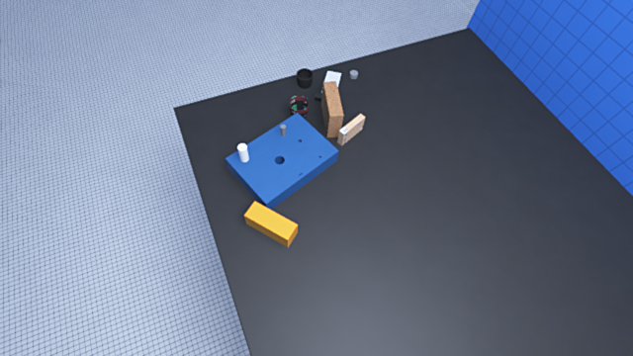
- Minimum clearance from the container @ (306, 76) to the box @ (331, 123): 6.8 centimetres
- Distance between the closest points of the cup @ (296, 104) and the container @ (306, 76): 7.3 centimetres
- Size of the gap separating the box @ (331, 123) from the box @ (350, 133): 0.8 centimetres
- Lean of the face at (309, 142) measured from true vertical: 90°
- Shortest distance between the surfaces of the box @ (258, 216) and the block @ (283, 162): 0.7 centimetres
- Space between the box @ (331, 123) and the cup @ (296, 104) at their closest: 3.9 centimetres
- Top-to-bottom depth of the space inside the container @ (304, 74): 2.7 centimetres
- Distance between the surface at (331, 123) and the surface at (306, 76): 22.5 centimetres
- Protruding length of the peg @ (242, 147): 4.6 centimetres
